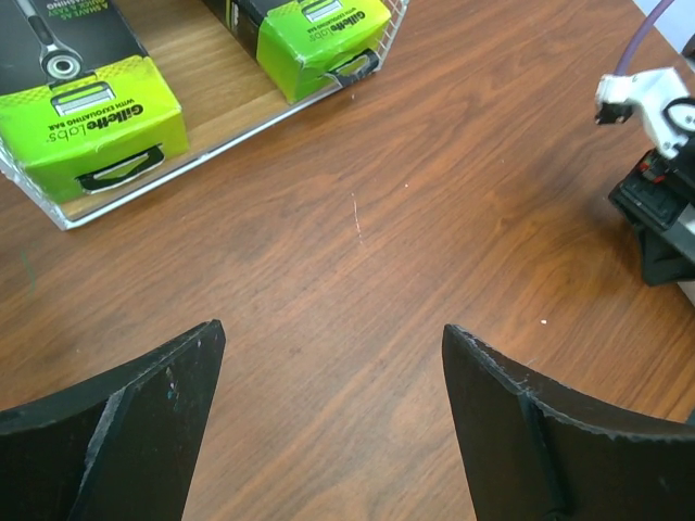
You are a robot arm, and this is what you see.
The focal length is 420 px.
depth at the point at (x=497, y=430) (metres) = 0.094
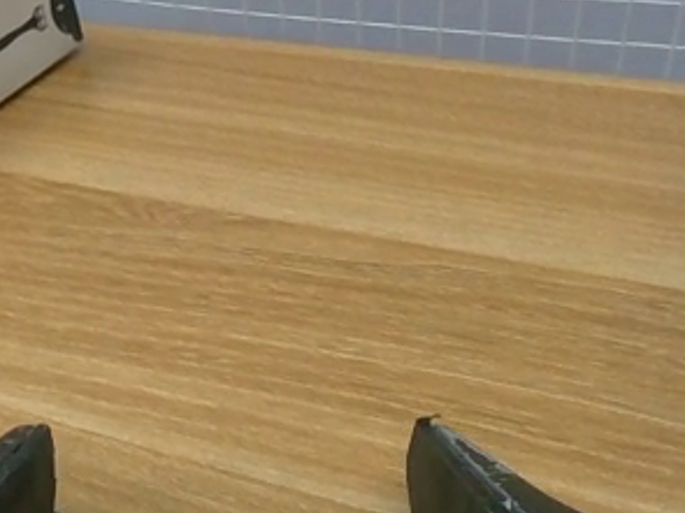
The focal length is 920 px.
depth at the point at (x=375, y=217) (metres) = 0.221
